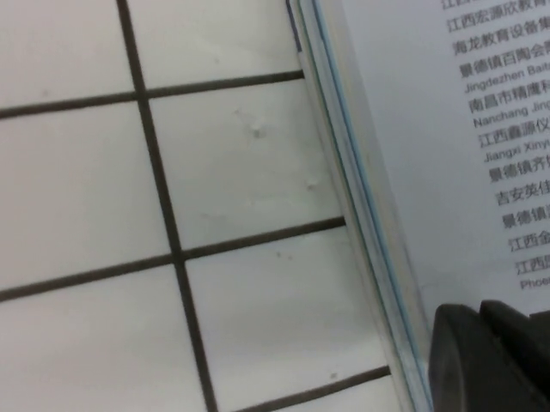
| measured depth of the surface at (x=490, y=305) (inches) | 4.3 |
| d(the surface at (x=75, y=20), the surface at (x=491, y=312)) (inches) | 5.4 |
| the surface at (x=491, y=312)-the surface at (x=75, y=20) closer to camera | surface at (x=491, y=312) |
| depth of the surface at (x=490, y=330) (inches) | 3.8 |
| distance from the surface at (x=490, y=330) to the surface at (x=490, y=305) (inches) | 0.6 |
